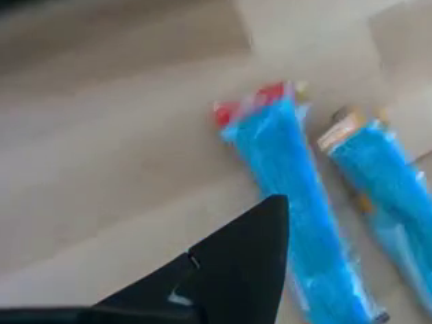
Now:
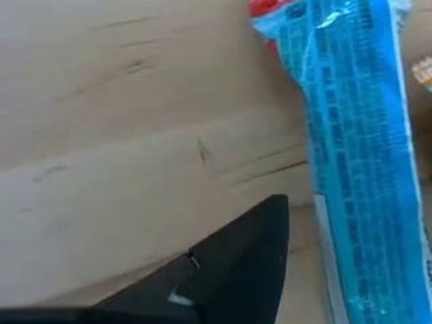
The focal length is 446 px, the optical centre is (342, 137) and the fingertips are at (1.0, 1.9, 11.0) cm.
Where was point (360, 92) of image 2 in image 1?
[286, 166]
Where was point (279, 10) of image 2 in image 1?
[232, 123]
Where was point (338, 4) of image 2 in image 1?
[266, 118]
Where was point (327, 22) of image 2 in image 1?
[261, 129]
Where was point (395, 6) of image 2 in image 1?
[299, 113]
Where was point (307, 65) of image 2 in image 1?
[254, 156]
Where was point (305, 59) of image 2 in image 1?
[252, 153]
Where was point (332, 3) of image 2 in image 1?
[263, 117]
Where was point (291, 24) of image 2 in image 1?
[241, 132]
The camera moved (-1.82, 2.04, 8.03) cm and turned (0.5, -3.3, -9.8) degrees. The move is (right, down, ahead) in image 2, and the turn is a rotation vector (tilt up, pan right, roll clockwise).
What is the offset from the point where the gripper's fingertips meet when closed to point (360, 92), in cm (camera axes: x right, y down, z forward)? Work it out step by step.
In image 1: (286, 166)
Lens distortion: small
Without the rotation = (286, 166) rotated by (-0.5, 3.3, 9.8) degrees = (307, 162)
Parallax in y = 162 − 92 = 70 px
Pixels from centre = 162 − 137 = 25 px
Depth = (focal length × move down − pixels from centre × move ahead) / parallax = (446 × 2.04 − 25 × 8.03) / 70 = (909.84 − 200.75) / 70 = 709.09 / 70 = 10.1 cm
Right of the camera = (x − centre x) × depth / focal length = (360 − 342) × 10.1 / 446 = 0.4 cm
Down from the camera = (y − centre y) × depth / focal length = (92 − 137) × 10.1 / 446 = -1.0 cm
Offset = (right, down, depth) − fingertips = (0.4, -1.0, 10.1) − (1.0, 1.9, 11.0) = (-0.6, -2.9, -0.9) cm
Between the fingers? no
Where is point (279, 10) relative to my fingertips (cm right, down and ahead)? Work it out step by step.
In image 1: (232, 123)
Lens distortion: small
Without the rotation = (232, 123) rotated by (-0.5, 3.3, 9.8) degrees = (262, 111)
Parallax in y = 111 − 10 = 101 px
Pixels from centre = 111 − 137 = -26 px
Depth = (focal length × move down − pixels from centre × move ahead) / parallax = (446 × 2.04 − (-26) × 8.03) / 101 = (909.84 − (-208.78)) / 101 = 1118.62 / 101 = 11.1 cm
Right of the camera = (x − centre x) × depth / focal length = (279 − 342) × 11.1 / 446 = -1.6 cm
Down from the camera = (y − centre y) × depth / focal length = (10 − 137) × 11.1 / 446 = -3.2 cm
Offset = (right, down, depth) − fingertips = (-1.6, -3.2, 11.1) − (1.0, 1.9, 11.0) = (-2.6, -5.1, 0.1) cm
Between the fingers? no
